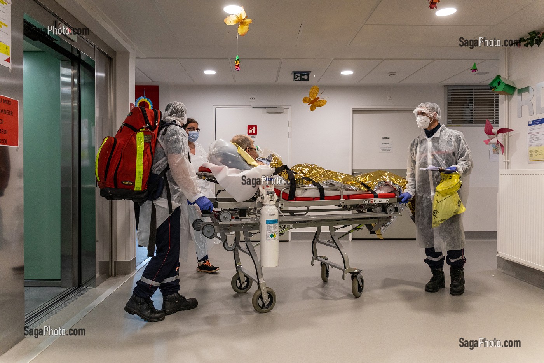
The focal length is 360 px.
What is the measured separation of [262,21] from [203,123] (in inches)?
104

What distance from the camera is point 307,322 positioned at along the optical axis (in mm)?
2387

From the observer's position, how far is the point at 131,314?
2.54 m

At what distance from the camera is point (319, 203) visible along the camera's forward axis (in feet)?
8.29

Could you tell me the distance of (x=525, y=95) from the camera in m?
3.43

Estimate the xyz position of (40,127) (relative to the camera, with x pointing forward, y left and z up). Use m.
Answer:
(3.11, 2.01, 0.47)

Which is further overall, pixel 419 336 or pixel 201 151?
pixel 201 151

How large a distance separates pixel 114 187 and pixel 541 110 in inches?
143

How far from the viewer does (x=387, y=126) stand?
557cm

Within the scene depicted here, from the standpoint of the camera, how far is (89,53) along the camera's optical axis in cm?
308

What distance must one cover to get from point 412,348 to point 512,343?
0.61 metres

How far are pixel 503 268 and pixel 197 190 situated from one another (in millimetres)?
3237

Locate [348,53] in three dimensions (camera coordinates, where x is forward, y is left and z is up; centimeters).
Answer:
(390, -84, 139)

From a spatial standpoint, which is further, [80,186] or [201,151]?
[201,151]

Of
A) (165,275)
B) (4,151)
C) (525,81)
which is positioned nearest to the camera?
(4,151)

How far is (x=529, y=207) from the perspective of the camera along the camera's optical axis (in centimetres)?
323

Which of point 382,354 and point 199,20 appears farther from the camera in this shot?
point 199,20

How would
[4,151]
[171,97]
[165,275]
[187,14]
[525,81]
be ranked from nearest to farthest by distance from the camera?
[4,151], [165,275], [187,14], [525,81], [171,97]

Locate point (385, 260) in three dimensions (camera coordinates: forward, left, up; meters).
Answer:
(4.15, -1.32, -0.92)

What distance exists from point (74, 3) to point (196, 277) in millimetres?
2484

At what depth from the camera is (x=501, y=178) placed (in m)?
3.58

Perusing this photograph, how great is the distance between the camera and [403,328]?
2291 mm

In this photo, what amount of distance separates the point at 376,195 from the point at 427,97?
3500mm
